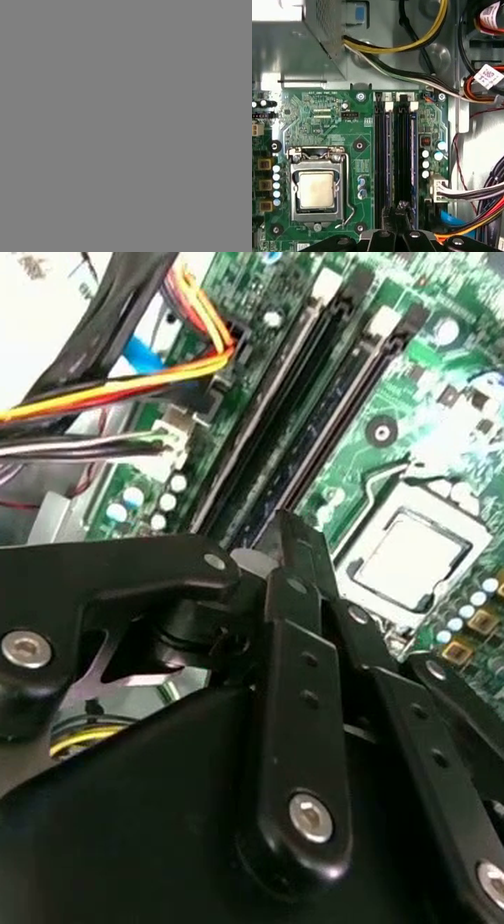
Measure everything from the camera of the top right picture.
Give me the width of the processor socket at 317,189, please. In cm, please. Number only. 4.7
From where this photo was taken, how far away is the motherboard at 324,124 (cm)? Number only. 22.1
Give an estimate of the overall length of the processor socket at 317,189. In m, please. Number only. 0.066
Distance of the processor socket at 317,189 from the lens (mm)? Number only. 216
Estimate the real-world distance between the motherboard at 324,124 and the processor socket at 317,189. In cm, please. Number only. 5.7
